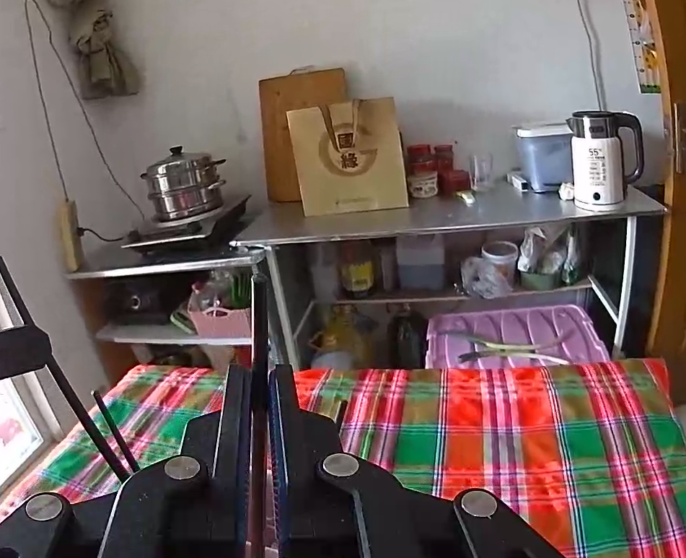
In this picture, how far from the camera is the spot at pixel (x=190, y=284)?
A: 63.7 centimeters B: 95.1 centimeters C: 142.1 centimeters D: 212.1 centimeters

C

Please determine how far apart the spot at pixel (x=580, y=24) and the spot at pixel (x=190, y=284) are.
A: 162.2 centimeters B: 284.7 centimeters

A

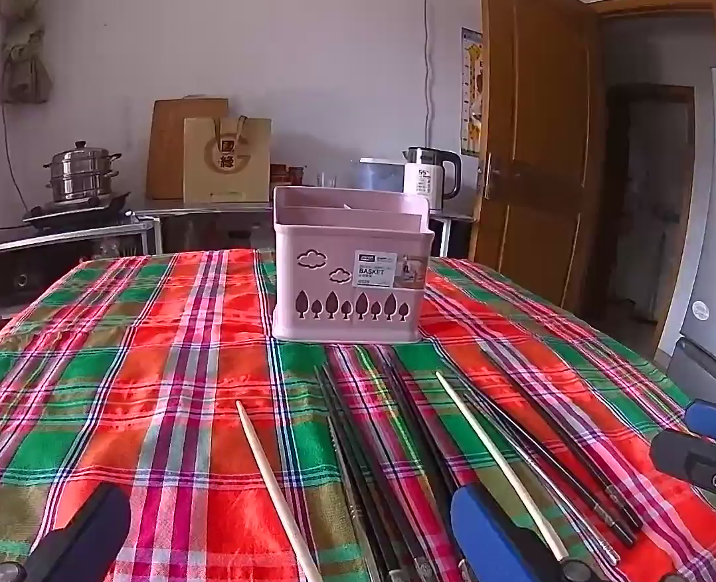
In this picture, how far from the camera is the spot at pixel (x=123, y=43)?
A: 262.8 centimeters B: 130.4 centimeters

B

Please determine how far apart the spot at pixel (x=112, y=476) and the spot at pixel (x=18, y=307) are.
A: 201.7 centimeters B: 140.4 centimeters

B

